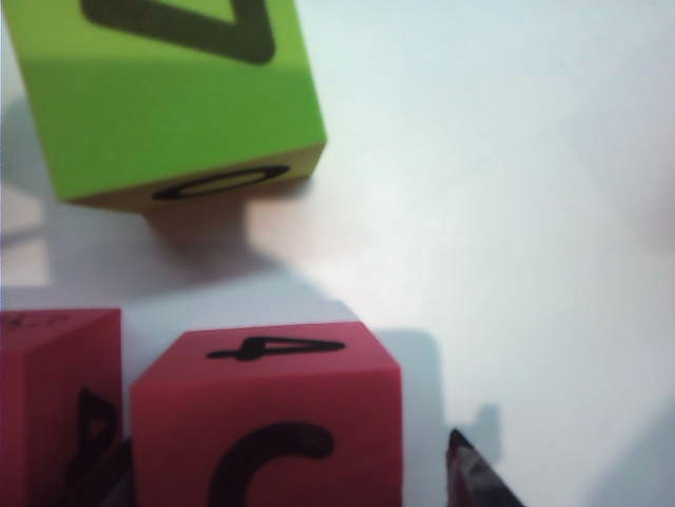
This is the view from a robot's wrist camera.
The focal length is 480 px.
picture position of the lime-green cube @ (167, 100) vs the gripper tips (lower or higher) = Higher.
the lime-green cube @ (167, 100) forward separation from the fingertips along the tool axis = 0.02 m.
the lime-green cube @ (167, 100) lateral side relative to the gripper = Left.
